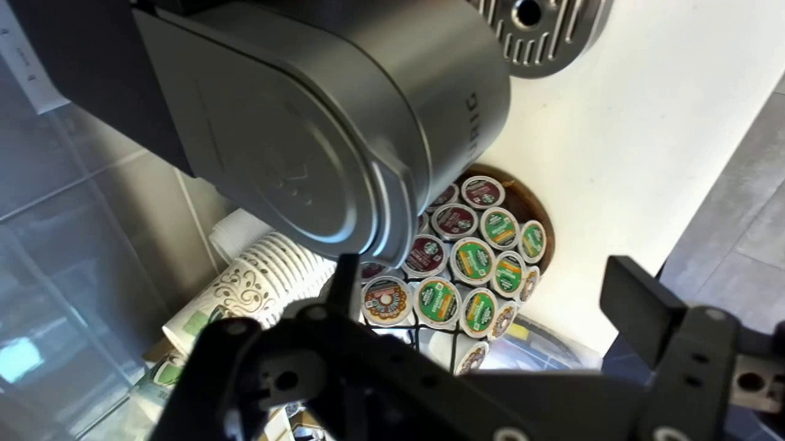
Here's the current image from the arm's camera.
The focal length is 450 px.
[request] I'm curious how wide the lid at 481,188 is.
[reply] 0.05 metres wide.
